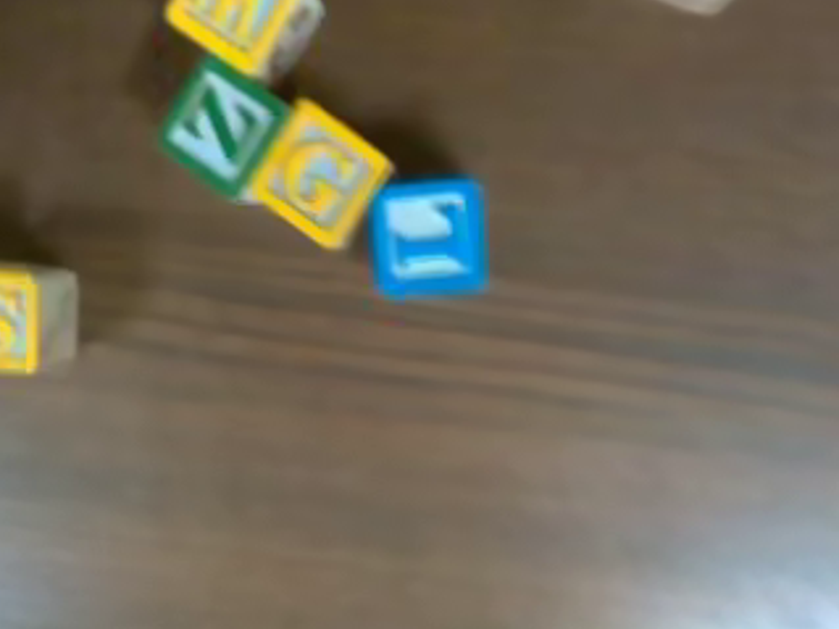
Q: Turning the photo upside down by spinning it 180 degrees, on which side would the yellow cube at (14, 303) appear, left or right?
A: right
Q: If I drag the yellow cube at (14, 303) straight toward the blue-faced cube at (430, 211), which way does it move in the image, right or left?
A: right
